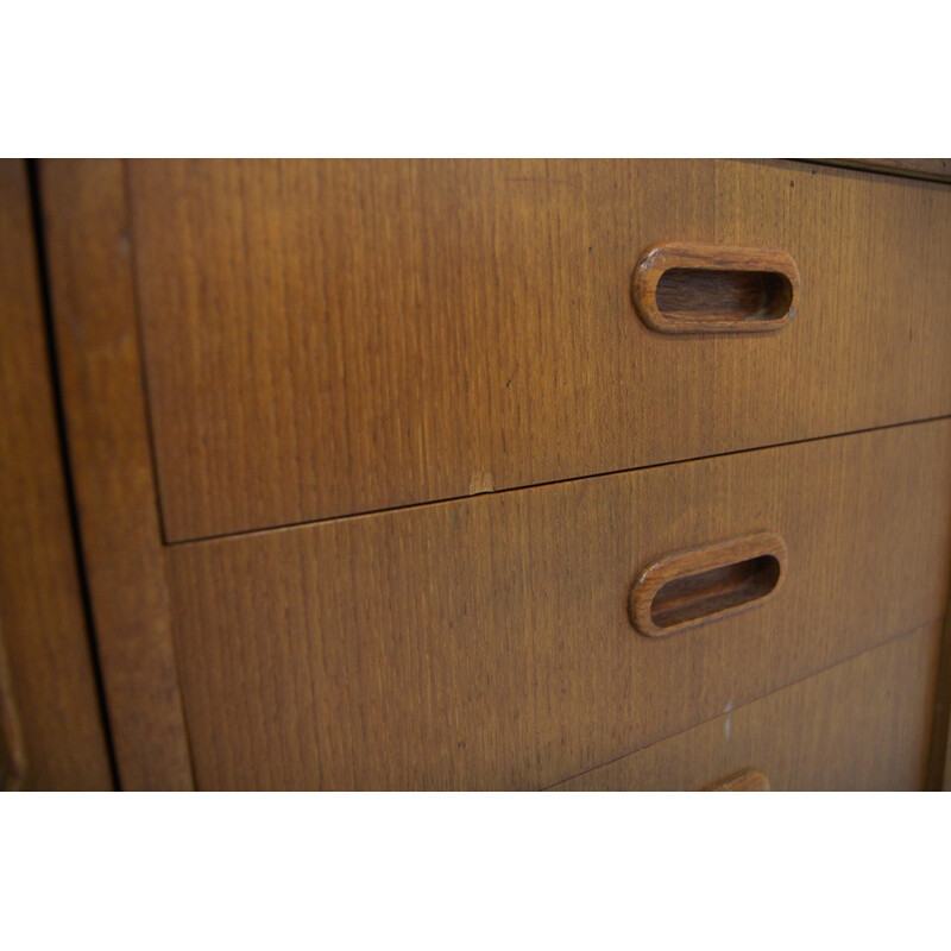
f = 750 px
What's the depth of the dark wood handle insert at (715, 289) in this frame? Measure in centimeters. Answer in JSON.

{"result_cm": 34.5}

